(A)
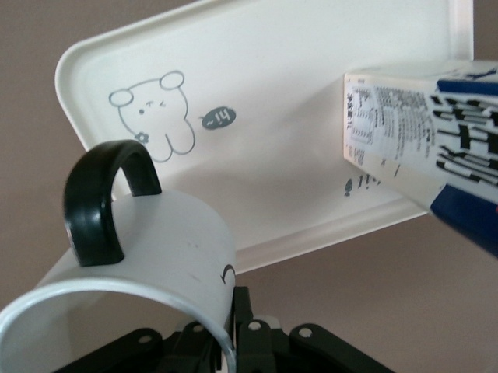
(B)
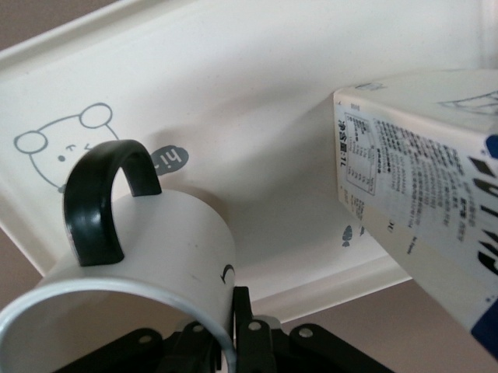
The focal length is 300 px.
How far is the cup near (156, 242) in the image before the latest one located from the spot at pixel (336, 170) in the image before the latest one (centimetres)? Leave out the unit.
18.4

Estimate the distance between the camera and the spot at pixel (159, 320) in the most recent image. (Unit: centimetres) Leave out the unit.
18.6

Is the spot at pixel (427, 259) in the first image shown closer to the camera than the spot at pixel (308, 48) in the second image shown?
No.

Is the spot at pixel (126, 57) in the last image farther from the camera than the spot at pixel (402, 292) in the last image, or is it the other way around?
spot at pixel (402, 292) in the last image

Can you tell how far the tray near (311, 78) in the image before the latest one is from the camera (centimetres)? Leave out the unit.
23.4

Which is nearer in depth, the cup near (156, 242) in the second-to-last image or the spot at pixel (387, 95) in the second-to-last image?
cup near (156, 242) in the second-to-last image

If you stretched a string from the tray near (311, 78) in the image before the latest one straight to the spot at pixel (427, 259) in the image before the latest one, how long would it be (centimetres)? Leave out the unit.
22.4

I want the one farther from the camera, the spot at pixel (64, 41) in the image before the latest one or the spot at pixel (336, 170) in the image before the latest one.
spot at pixel (336, 170) in the image before the latest one

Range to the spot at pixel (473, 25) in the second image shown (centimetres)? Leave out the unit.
16.2

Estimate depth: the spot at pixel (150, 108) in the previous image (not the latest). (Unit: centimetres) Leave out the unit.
23.2

